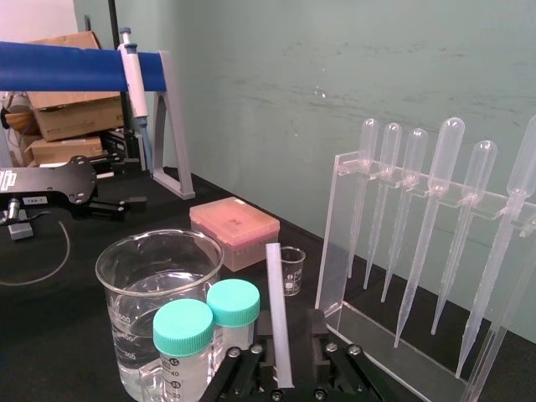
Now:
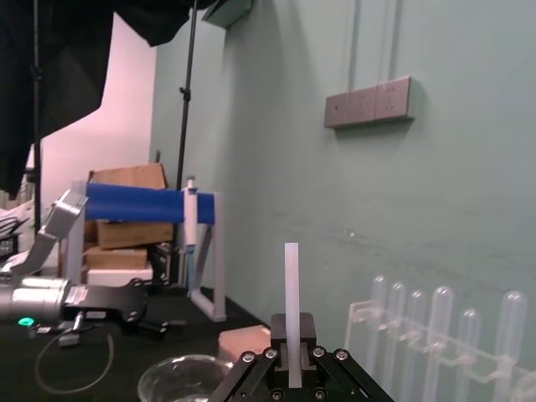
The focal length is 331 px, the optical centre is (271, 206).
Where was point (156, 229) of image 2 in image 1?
[105, 114]
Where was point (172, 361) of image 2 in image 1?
[134, 238]
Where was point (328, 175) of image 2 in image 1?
[294, 26]
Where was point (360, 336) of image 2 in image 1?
[345, 191]
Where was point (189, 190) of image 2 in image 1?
[127, 48]
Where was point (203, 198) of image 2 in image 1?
[147, 57]
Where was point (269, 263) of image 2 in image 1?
[234, 137]
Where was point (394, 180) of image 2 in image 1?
[371, 24]
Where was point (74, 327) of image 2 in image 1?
[10, 216]
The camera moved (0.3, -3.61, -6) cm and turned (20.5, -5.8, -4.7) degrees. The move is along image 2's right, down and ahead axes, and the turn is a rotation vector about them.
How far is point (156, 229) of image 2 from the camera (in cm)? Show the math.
Same point in image 1: (105, 114)
Lens distortion: small
Without the rotation = (105, 114) rotated by (-20.5, 5.8, 4.7) degrees = (153, 225)
Parallax in y = 225 - 229 = -4 px, too small to triangulate
Depth ≈ 190.0 cm
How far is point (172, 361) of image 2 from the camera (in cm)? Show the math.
Same point in image 1: (134, 238)
Lens distortion: small
Without the rotation = (134, 238) rotated by (-20.5, 5.8, 4.7) degrees = (153, 352)
Parallax in x = 153 - 172 = -19 px
Pixels from centre = 153 - 271 = -118 px
Depth = (focal length * move right - pixels from centre * move ahead) / parallax = (331 * 0.3 - (-118) * (-6)) / (-19) = (99.3 - 708) / (-19) = -608.7 / (-19) = 32.0 cm
